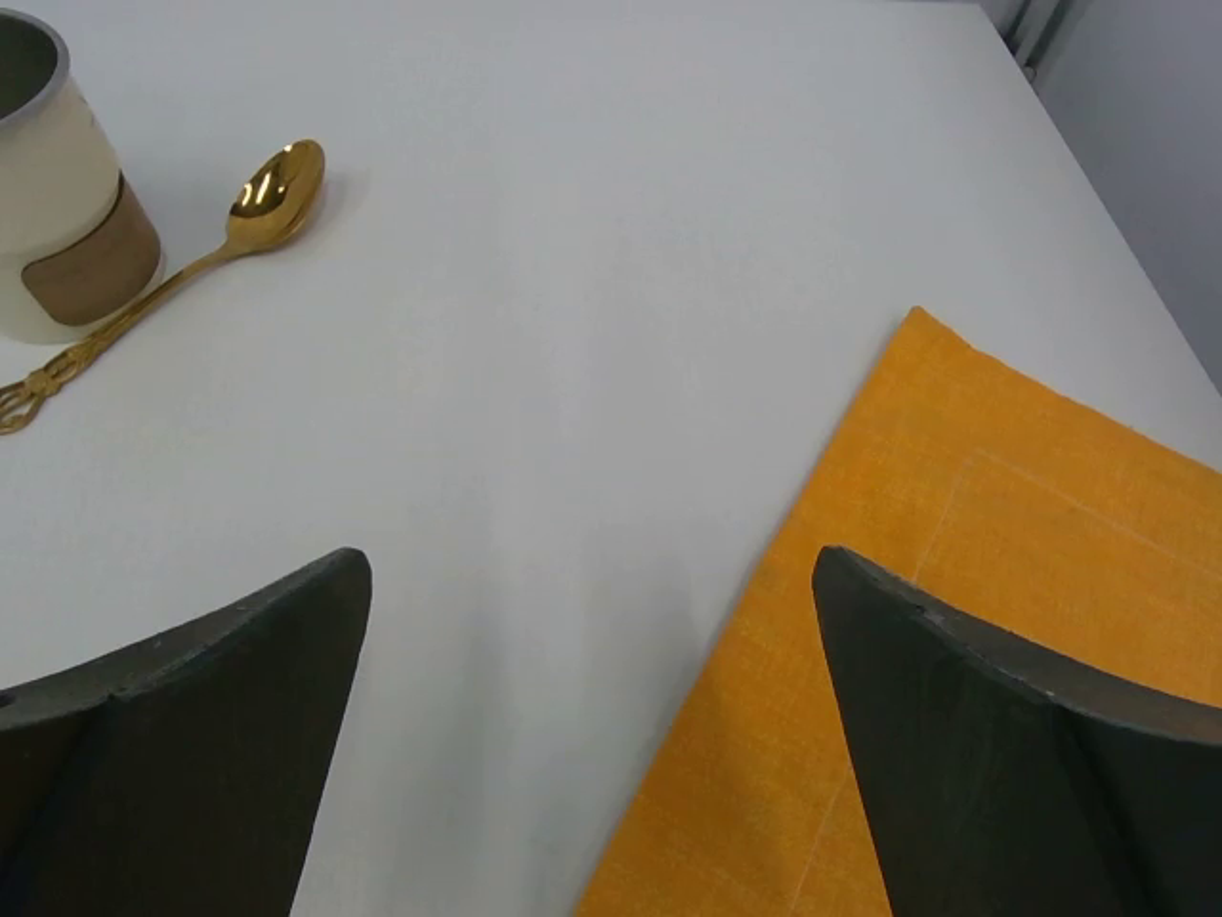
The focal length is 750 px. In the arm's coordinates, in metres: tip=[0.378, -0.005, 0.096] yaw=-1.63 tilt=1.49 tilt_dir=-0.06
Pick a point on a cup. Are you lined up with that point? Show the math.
Cup: pixel (79, 237)
Going straight down, the gripper lands at: (583, 697)
Gap right in the picture ≈ -0.172 m
Gap up in the picture ≈ 0.134 m
Picture right, in the arm's axes = (cos(yaw), sin(yaw)) = (cos(-1.63), sin(-1.63)) = (-0.059, -0.998)
Picture up, in the arm's axes = (-sin(yaw), cos(yaw)) = (0.998, -0.059)
Move = gap right × picture right + gap up × picture up = -0.172 × (-0.059, -0.998) + 0.134 × (0.998, -0.059) = (0.144, 0.164) m
Target = tip + move = (0.378, -0.005) + (0.144, 0.164) = (0.522, 0.159) m
Length of the move = √(0.144² + 0.164²) = 0.218 m
Lined up (within 0.02 m)? 0.218 ≥ 0.02, so no
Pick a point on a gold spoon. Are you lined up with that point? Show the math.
Gold spoon: pixel (273, 205)
Going straight down, the gripper lands at: (583, 697)
Gap right in the picture ≈ -0.127 m
Gap up in the picture ≈ 0.183 m
Picture right, in the arm's axes = (cos(yaw), sin(yaw)) = (cos(-1.63), sin(-1.63)) = (-0.059, -0.998)
Picture up, in the arm's axes = (-sin(yaw), cos(yaw)) = (0.998, -0.059)
Move = gap right × picture right + gap up × picture up = -0.127 × (-0.059, -0.998) + 0.183 × (0.998, -0.059) = (0.190, 0.116) m
Target = tip + move = (0.378, -0.005) + (0.190, 0.116) = (0.568, 0.111) m
Length of the move = √(0.190² + 0.116²) = 0.223 m
Lined up (within 0.02 m)? 0.223 ≥ 0.02, so no
